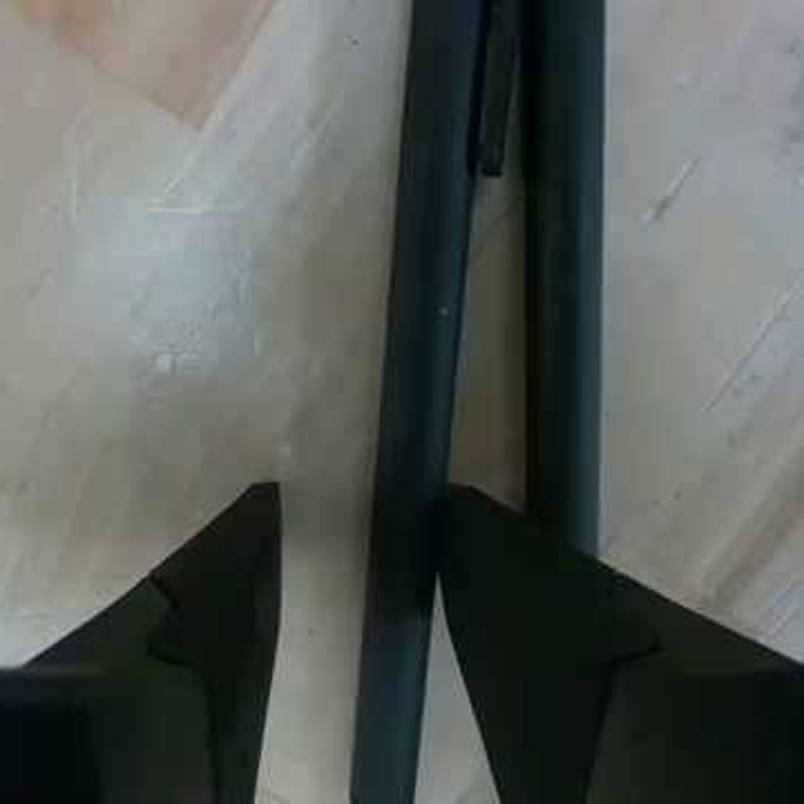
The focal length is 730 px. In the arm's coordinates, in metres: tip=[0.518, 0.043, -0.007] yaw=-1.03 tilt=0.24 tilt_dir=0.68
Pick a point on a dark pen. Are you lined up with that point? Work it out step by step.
Dark pen: at (409, 336)
Going straight down, the gripper lands at: (374, 521)
Offset right in the image ~ 0.004 m
Offset up in the image ~ 0.028 m
Image right, in the arm's axes = (cos(yaw), sin(yaw)) = (cos(-1.03), sin(-1.03)) = (0.515, -0.857)
Image up, in the arm's axes = (-sin(yaw), cos(yaw)) = (0.857, 0.515)
Move = offset right * image right + offset up * image up = 0.004 * (0.515, -0.857) + 0.028 * (0.857, 0.515) = (0.026, 0.011) m
New position = tip + move = (0.518, 0.043) + (0.026, 0.011) = (0.544, 0.054) m
Distance to move = sqrt(0.026**2 + 0.011**2) = 0.028 m
Lined up (within 0.02 m)? 0.028 >= 0.02, so no
